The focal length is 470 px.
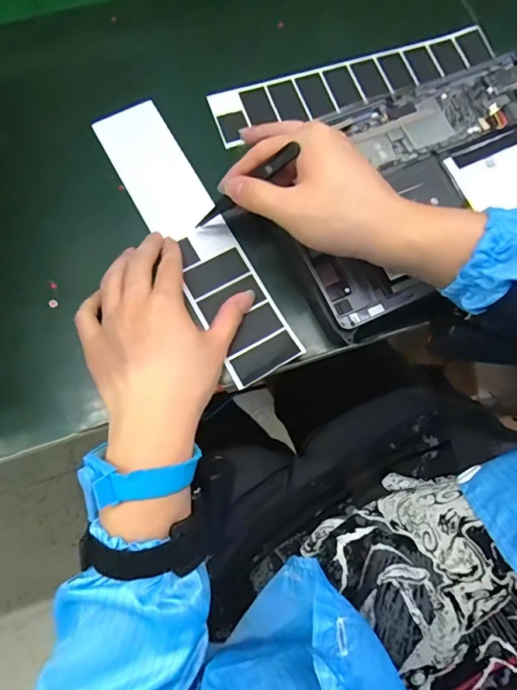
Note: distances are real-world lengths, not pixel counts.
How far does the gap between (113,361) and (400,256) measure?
0.20 meters

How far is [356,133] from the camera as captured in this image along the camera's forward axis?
381 mm

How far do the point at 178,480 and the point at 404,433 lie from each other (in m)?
0.27

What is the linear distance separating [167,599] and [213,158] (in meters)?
0.33

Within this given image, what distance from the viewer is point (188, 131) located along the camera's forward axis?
0.41 m

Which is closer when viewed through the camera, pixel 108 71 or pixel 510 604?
pixel 510 604

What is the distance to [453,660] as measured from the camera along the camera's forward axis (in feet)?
0.73

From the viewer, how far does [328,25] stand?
45.0 centimetres

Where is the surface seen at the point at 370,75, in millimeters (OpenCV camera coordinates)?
(102, -245, 428)

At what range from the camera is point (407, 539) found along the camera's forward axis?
0.34 meters

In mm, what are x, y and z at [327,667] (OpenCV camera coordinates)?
(31, 144, 210)

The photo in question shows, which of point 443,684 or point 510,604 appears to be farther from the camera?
point 510,604

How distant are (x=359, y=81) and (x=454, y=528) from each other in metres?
0.38

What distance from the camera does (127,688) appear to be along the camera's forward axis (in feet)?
0.91

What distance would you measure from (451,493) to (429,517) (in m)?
0.02

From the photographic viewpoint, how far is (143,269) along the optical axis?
0.33 m

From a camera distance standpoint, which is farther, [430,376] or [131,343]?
[430,376]

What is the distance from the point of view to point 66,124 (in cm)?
40.6

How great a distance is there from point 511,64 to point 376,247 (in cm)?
24.9

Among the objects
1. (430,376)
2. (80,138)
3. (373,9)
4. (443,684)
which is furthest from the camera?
(430,376)

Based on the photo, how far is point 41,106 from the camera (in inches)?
16.16

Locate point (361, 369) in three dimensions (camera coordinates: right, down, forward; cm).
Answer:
(12.7, 3.0, 57.9)

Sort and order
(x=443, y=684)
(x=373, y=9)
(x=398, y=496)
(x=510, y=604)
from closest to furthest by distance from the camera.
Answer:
(x=443, y=684) < (x=510, y=604) < (x=398, y=496) < (x=373, y=9)
